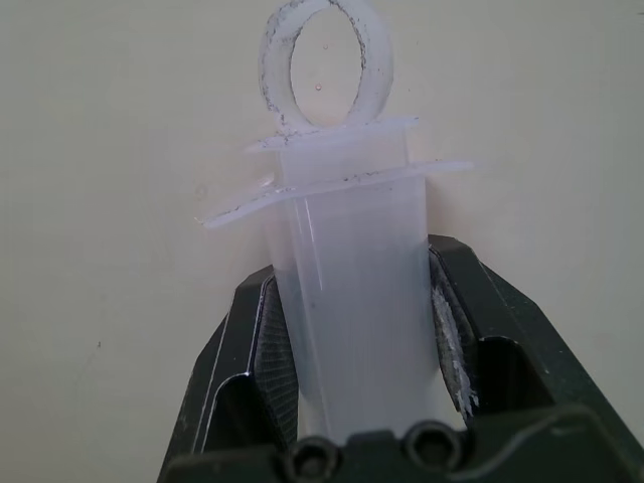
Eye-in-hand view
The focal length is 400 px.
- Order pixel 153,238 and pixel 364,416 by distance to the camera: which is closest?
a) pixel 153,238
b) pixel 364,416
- b) pixel 364,416
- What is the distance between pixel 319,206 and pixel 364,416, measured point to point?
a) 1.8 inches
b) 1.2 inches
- a) 1.8 inches
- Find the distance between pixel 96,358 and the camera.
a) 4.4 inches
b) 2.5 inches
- a) 4.4 inches
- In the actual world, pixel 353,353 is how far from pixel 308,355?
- 0.4 inches
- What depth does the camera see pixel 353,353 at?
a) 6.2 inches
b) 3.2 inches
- b) 3.2 inches
